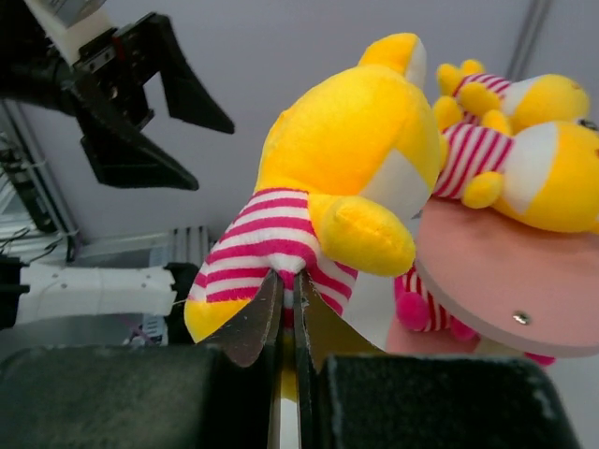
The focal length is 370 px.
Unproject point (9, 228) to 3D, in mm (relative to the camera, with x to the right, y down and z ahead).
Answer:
(-698, 3, 873)

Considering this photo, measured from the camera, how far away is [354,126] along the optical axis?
0.152 metres

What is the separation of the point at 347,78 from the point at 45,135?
2.426ft

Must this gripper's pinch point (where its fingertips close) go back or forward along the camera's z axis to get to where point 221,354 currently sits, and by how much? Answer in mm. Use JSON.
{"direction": "back", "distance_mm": 114}

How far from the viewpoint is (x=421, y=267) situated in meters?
0.313

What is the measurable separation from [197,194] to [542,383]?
2.810 ft

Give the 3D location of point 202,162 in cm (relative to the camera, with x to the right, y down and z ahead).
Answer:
(-21.1, -14.3, 79.9)

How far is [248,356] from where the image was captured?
0.068 m

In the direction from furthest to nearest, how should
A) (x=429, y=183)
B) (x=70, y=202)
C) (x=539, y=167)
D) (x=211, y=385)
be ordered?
(x=70, y=202) > (x=539, y=167) > (x=429, y=183) > (x=211, y=385)

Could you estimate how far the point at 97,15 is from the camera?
0.941ft

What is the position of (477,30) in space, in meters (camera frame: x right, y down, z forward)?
(0.367, -0.406, 0.745)

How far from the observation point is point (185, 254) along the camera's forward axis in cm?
82.2

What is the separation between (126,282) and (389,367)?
55.4 cm

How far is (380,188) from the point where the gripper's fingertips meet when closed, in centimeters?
5.3

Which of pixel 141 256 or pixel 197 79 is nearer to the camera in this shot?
pixel 197 79

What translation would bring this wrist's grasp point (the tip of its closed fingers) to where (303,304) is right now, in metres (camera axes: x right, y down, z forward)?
(0.005, 0.002, -0.045)

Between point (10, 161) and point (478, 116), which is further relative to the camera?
point (10, 161)

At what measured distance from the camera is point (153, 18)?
32.7 centimetres

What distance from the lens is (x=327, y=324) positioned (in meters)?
0.090

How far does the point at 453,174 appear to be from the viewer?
33.7 centimetres

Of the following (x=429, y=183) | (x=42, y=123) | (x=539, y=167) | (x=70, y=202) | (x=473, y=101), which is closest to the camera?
(x=429, y=183)

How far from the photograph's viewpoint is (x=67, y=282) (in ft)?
1.560

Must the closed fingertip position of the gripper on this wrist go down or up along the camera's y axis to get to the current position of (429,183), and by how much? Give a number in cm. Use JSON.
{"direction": "up", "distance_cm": 4.1}

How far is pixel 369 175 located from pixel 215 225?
2.618ft

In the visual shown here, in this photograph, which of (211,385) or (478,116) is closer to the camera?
(211,385)

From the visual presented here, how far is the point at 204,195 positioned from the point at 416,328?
596 mm

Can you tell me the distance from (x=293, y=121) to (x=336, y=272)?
7.1 cm
